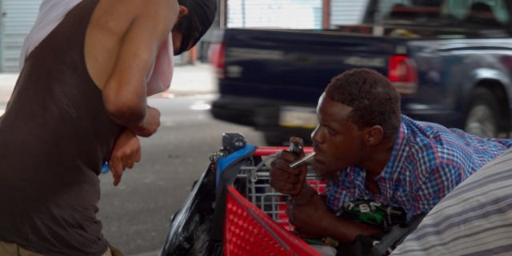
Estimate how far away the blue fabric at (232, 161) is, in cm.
335.5
